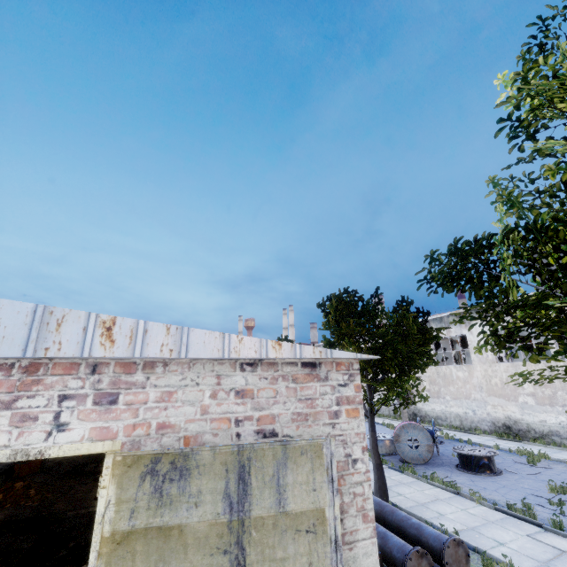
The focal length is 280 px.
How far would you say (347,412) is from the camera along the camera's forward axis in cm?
447

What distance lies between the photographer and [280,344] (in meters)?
4.14

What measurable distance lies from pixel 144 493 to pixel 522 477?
58.4 ft

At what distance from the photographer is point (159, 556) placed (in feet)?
9.87

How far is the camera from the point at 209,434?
368cm

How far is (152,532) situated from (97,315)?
96.8 inches

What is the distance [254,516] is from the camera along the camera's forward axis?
10.8 ft

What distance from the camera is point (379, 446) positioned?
1791cm

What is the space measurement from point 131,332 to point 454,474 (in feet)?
56.3

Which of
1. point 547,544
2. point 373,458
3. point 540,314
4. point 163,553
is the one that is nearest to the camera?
point 163,553

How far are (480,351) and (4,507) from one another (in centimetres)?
1767

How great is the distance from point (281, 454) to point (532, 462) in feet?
63.4

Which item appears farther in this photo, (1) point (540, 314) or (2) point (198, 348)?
(1) point (540, 314)

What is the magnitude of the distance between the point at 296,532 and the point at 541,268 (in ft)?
16.2

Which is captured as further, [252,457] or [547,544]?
[547,544]

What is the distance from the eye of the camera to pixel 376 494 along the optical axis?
1058 cm

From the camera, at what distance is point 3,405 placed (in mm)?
3047

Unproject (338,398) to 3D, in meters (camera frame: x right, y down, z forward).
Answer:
(0.88, 1.82, 4.49)

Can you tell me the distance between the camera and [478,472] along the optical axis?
549 inches

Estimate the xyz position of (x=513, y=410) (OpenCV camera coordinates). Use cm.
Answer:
(1707, 944, 2105)

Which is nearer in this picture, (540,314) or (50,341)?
(50,341)

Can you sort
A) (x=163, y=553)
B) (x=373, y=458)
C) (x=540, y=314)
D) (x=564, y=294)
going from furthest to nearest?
1. (x=373, y=458)
2. (x=540, y=314)
3. (x=564, y=294)
4. (x=163, y=553)

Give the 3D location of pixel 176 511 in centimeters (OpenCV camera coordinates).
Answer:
(-119, 254, 316)
